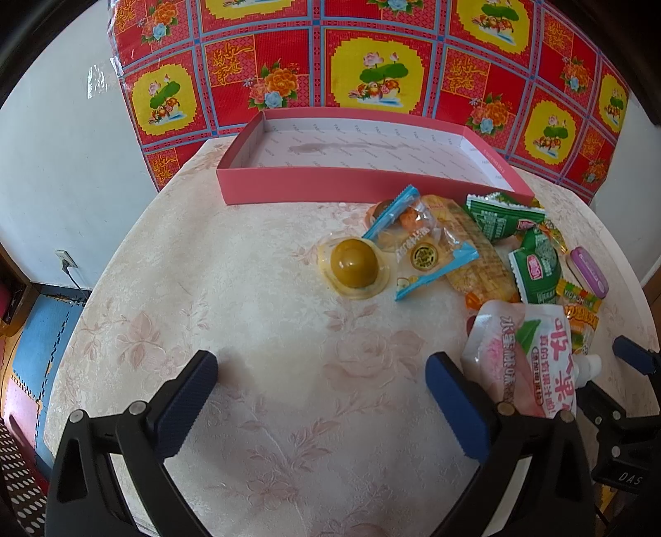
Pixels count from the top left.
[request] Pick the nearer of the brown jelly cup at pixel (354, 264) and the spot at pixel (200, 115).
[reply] brown jelly cup at pixel (354, 264)
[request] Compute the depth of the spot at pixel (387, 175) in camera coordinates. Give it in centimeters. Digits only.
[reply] 16.3
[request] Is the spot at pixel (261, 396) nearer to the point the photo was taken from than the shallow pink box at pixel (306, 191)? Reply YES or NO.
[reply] YES
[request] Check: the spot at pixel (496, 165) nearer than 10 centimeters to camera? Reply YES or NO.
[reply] NO
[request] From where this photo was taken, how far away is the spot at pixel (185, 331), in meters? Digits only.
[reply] 0.122
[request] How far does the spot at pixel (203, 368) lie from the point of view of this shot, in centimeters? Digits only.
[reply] 9.3
